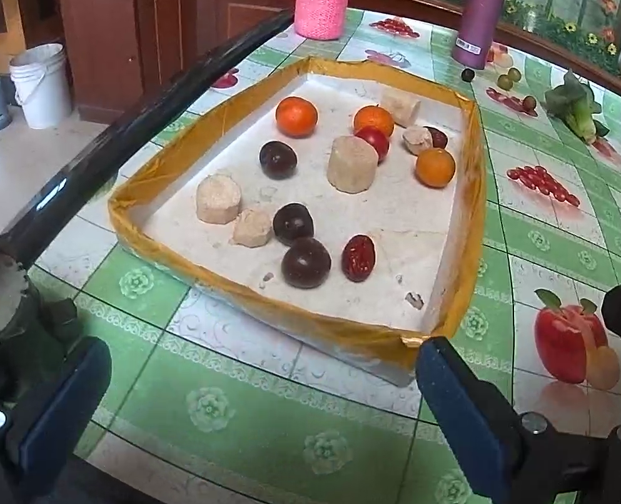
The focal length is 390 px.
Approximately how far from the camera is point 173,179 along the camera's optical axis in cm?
23.6

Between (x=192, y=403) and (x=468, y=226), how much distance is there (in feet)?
0.580

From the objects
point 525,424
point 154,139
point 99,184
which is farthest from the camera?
point 154,139

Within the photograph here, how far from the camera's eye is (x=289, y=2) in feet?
3.864

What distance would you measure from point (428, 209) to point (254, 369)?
0.174 metres

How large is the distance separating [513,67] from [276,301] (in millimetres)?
635

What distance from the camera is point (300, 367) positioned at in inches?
7.21

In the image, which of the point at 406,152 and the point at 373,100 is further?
the point at 373,100

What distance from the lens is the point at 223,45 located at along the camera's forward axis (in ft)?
1.532

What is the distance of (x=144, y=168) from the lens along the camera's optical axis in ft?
0.669

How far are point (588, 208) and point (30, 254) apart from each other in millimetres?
491

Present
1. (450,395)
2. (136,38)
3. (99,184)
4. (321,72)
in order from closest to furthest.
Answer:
(450,395), (99,184), (321,72), (136,38)

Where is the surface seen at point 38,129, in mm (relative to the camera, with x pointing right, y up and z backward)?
(-1337, 604, -1485)

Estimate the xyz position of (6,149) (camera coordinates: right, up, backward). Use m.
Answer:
(-1.430, 0.475, -1.355)

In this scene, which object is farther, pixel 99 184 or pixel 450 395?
pixel 99 184

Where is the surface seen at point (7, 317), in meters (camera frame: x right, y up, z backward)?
(-0.117, -0.028, -0.115)

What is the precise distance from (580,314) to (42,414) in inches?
12.13

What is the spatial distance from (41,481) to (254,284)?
0.519ft

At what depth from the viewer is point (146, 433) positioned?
5.80 inches

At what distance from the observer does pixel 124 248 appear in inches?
8.34

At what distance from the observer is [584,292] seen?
247mm

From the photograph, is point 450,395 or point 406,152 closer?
point 450,395

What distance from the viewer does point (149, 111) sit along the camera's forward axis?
30.3cm
